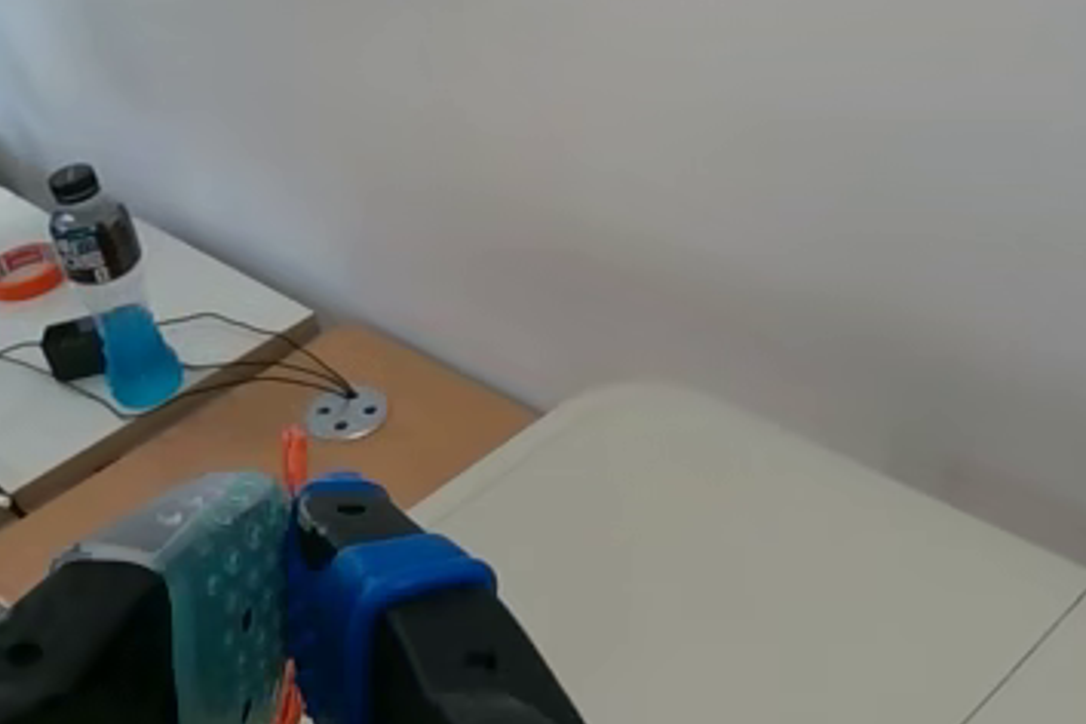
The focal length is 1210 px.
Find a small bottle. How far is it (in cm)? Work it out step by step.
Position in the image: (96, 237)
Edge pixels: (69, 167), (157, 402)
Size in the image = sqrt((157 - 69)^2 + (402 - 167)^2) = 251 px
Physical size ≈ 22.6 cm
Depth = focal length * physical size / size in the image = 1210 * 22.6 / 251 = 108.9 cm
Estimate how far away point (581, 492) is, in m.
0.61
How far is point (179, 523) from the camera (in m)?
0.11
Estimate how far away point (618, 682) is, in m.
0.52
